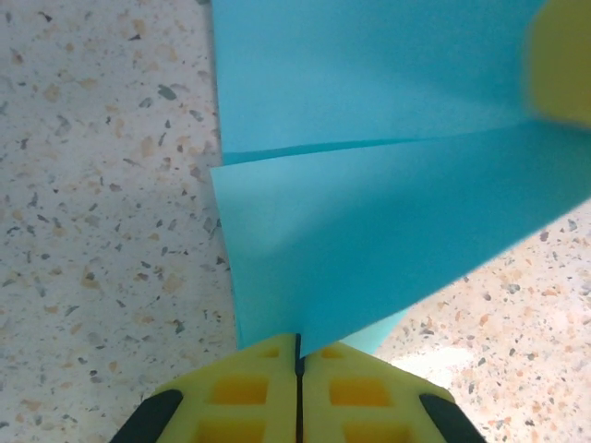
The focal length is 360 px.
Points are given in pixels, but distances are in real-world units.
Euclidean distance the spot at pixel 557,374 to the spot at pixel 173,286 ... 116 mm
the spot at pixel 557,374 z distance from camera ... 108 mm
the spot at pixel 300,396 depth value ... 66 mm
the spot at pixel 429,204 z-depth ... 100 mm
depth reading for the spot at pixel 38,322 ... 90 mm
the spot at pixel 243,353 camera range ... 77 mm
